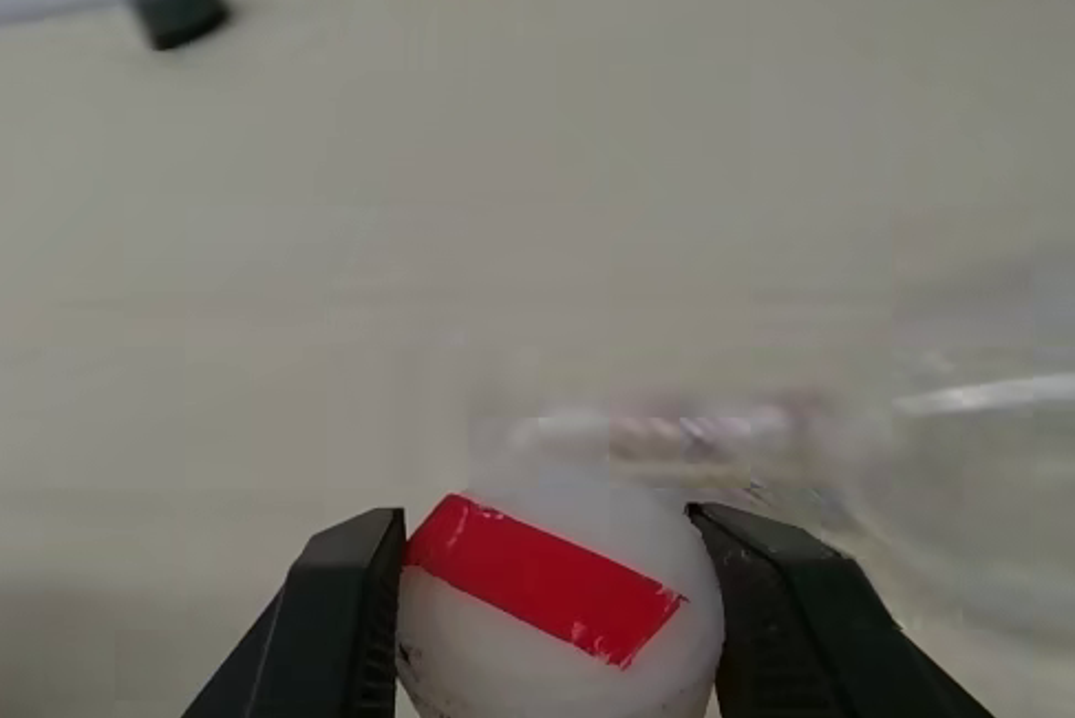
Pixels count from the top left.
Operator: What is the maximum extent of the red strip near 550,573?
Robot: About 26 mm.
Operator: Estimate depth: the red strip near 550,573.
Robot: 84 mm.
